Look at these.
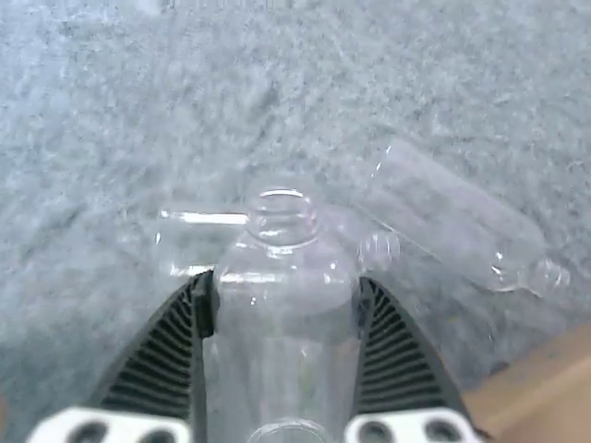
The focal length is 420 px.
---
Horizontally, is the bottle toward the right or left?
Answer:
right
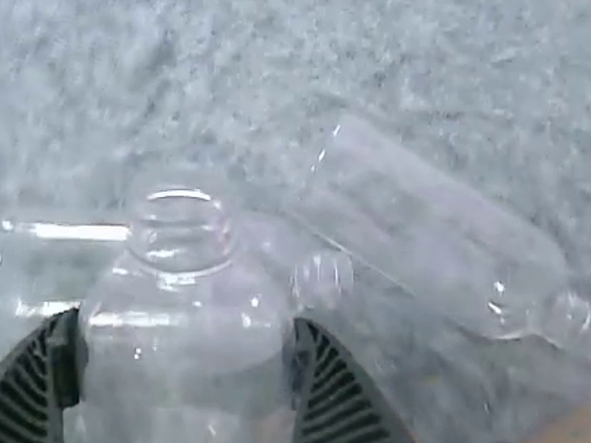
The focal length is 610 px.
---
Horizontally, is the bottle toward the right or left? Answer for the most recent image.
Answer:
right
